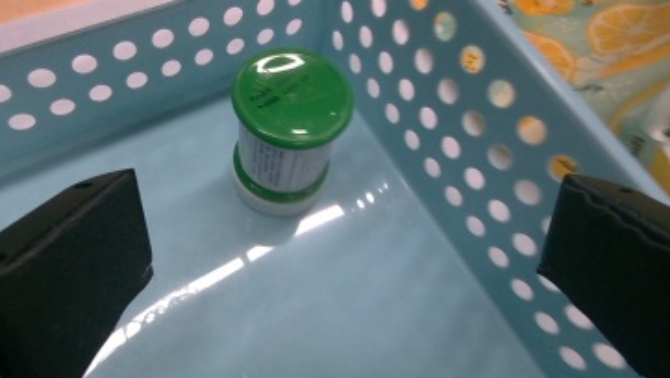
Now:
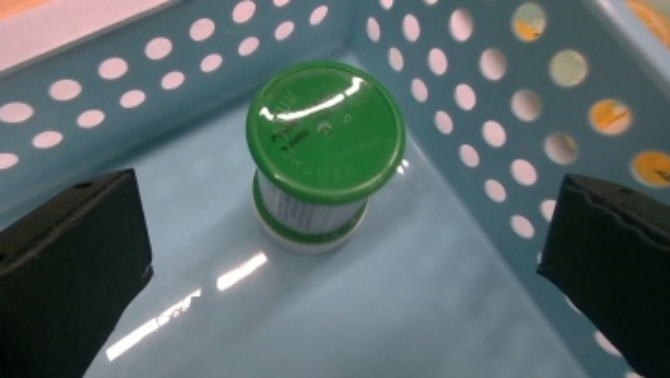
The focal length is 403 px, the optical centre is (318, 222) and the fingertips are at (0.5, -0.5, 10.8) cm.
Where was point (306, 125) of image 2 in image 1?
[277, 92]
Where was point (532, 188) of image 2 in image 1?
[481, 191]
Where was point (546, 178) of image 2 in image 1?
[491, 183]
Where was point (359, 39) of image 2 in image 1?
[327, 49]
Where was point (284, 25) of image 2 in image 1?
[265, 31]
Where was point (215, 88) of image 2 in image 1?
[205, 80]
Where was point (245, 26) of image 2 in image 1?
[233, 29]
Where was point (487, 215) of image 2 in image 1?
[447, 218]
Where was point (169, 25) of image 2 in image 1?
[173, 19]
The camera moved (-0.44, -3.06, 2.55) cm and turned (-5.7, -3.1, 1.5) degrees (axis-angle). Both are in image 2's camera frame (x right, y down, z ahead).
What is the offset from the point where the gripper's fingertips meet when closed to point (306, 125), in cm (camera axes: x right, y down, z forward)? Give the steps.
Same point in image 1: (277, 92)
Lens distortion: small
Without the rotation = (277, 92) rotated by (5.7, 3.1, -1.5) degrees = (294, 48)
Shift in y = 48 - 125 = -77 px
Pixels from centre = 48 - 222 = -174 px
Depth = (focal length * move down - pixels from centre * move ahead) / shift = (403 * (-3.06) - (-174) * 2.55) / (-77) = (-1233.18 - (-443.7)) / (-77) = -789.48 / (-77) = 10.3 cm
Right of the camera = (x - centre x) * depth / focal length = (306 - 318) * 10.3 / 403 = -0.3 cm
Down from the camera = (y - centre y) * depth / focal length = (125 - 222) * 10.3 / 403 = -2.5 cm
From the fingertips = (right, down, depth) - fingertips = (-0.3, -2.5, 10.3) - (0.5, -0.5, 10.8) = (-0.8, -2.0, -0.5) cm
Between the fingers? no
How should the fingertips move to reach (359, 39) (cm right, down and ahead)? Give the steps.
Same point in image 1: (327, 49)
Lens distortion: small
Without the rotation = (327, 49) rotated by (5.7, 3.1, -1.5) degrees = (345, -2)
Shift in y = -2 - 39 = -41 px
Pixels from centre = -2 - 222 = -224 px
Depth = (focal length * move down - pixels from centre * move ahead) / shift = (403 * (-3.06) - (-224) * 2.55) / (-41) = (-1233.18 - (-571.2)) / (-41) = -661.98 / (-41) = 16.1 cm
Right of the camera = (x - centre x) * depth / focal length = (359 - 318) * 16.1 / 403 = 1.6 cm
Down from the camera = (y - centre y) * depth / focal length = (39 - 222) * 16.1 / 403 = -7.3 cm
From the fingertips = (right, down, depth) - fingertips = (1.6, -7.3, 16.1) - (0.5, -0.5, 10.8) = (1.1, -6.8, 5.3) cm
Between the fingers? no
